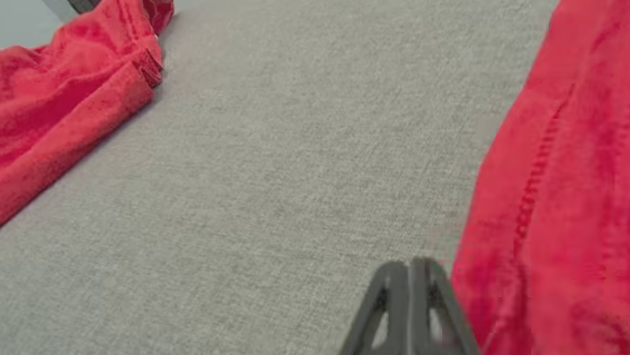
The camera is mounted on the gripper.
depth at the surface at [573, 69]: 11.6 cm.
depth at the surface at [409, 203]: 18.2 cm.
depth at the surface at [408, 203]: 18.2 cm.
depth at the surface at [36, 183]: 34.1 cm.
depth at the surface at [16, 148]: 37.4 cm.
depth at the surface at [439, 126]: 20.3 cm.
